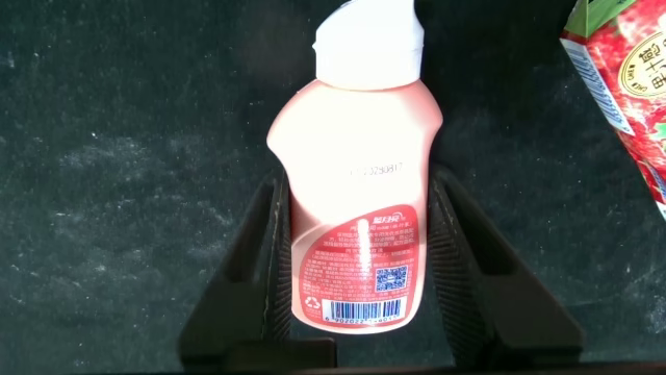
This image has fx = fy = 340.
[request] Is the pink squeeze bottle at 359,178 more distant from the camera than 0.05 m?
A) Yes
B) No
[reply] A
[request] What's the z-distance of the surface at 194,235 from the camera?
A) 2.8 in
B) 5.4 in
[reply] B
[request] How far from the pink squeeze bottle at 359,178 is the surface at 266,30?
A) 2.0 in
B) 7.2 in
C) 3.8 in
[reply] A
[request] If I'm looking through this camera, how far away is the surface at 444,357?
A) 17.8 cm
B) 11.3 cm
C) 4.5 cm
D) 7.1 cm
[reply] A
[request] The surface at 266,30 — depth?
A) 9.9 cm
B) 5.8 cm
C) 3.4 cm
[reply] A
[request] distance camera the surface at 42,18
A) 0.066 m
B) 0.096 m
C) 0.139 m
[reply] B
